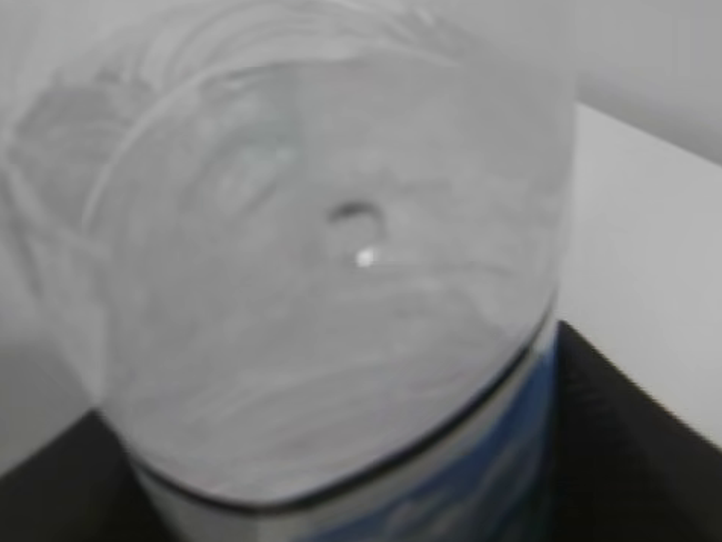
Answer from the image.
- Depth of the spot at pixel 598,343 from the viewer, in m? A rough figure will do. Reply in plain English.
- The distance between the lens and the spot at pixel 598,343 is 0.29 metres.
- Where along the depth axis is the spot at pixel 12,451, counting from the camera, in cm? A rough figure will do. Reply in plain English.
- From where the picture was taken, the spot at pixel 12,451 is about 24 centimetres away.
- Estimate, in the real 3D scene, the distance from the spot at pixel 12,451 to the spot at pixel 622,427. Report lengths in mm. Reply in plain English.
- As the crow flies, the spot at pixel 12,451 to the spot at pixel 622,427 is 211 millimetres.
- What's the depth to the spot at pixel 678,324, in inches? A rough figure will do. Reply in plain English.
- The distance from the camera to the spot at pixel 678,324 is 12 inches.
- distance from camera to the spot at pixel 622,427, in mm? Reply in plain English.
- The spot at pixel 622,427 sits 86 millimetres from the camera.
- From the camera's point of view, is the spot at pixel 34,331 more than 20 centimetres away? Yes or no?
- Yes
